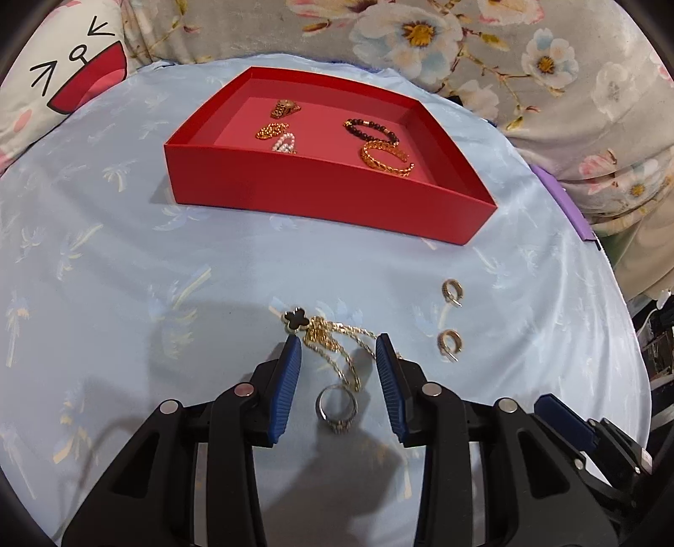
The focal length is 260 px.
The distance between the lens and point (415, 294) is 6.5 inches.
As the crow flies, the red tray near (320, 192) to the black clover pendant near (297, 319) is 3.2 inches.
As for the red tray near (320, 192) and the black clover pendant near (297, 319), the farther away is the red tray.
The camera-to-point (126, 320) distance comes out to 4.1 inches.
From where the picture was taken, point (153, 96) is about 9.4 inches away.
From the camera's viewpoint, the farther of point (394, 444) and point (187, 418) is point (394, 444).
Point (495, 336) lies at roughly 6.4 inches from the camera.
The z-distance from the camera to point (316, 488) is 3.5 inches.
